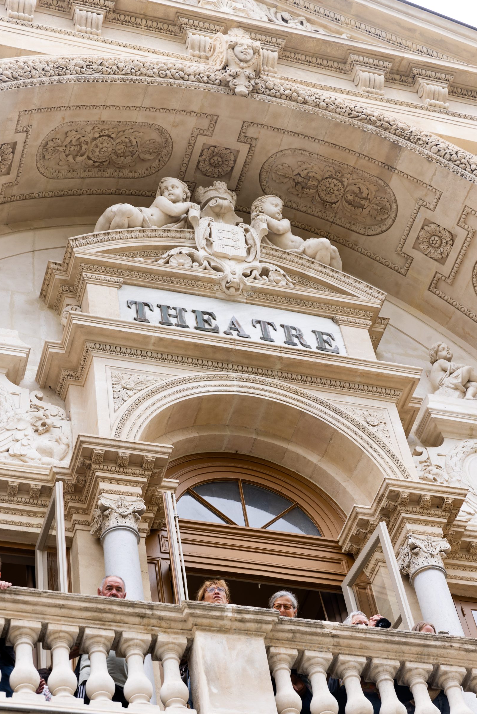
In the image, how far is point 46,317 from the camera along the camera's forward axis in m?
12.7

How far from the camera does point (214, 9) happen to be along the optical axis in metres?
15.0

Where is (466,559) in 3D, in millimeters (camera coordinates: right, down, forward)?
(2046, 1821, 11418)

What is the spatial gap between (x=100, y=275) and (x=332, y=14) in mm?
5488

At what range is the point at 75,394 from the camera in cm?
1163

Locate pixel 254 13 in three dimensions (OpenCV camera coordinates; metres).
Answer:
(0.20, -4.21, 15.63)

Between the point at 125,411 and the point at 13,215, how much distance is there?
3.72 metres

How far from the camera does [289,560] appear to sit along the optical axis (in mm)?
11015

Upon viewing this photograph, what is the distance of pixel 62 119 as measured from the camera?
44.4ft

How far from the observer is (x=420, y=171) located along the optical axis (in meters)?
14.4

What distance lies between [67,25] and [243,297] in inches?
160

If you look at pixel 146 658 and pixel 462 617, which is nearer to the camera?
pixel 146 658

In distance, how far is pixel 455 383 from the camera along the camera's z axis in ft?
44.5

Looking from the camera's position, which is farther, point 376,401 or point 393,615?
point 376,401

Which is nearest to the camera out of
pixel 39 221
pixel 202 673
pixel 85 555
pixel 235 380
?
pixel 202 673

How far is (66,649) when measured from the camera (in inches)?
284

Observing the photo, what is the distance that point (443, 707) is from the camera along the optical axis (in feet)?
25.6

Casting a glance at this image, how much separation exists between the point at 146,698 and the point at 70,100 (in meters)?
7.99

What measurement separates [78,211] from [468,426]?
4.95 m

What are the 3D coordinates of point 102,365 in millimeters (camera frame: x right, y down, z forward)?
(-1220, 78, 11471)

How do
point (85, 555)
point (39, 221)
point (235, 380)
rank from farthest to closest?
point (39, 221), point (235, 380), point (85, 555)

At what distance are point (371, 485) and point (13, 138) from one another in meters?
5.24
